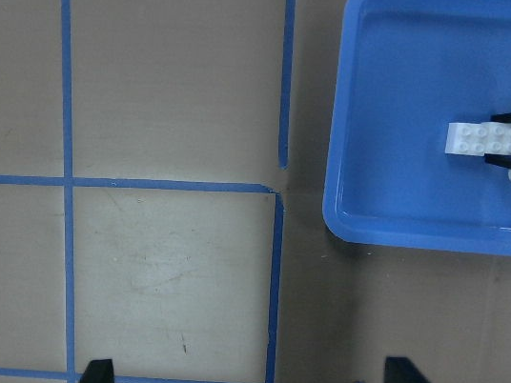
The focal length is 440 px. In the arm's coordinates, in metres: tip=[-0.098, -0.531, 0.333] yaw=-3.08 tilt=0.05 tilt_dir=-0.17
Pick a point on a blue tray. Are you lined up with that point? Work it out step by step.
Blue tray: pixel (429, 54)
Spot straight below the gripper: (246, 224)
Gap right in the picture ≈ 0.194 m
Gap up in the picture ≈ 0.178 m
Picture right, in the arm's axes = (cos(yaw), sin(yaw)) = (cos(-3.08), sin(-3.08)) = (-0.998, -0.062)
Picture up, in the arm's axes = (-sin(yaw), cos(yaw)) = (0.062, -0.998)
Move = gap right · picture right + gap up · picture up = 0.194 · (-0.998, -0.062) + 0.178 · (0.062, -0.998) = (-0.183, -0.190) m
New position = tip + move = (-0.098, -0.531) + (-0.183, -0.190) = (-0.281, -0.721) m
Distance to move = √((-0.183)² + (-0.190)²) = 0.264 m
Lined up (within 0.02 m)? 0.264 ≥ 0.02, so no
